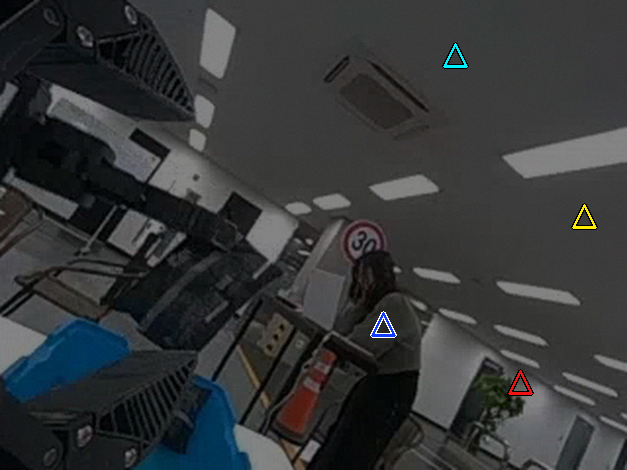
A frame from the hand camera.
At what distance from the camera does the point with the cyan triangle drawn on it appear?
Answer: 8.2 ft
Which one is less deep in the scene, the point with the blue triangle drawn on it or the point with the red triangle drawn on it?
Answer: the point with the blue triangle drawn on it
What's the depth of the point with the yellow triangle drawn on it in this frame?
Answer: 10.3 ft
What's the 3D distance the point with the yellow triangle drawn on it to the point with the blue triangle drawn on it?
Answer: 7.0 ft
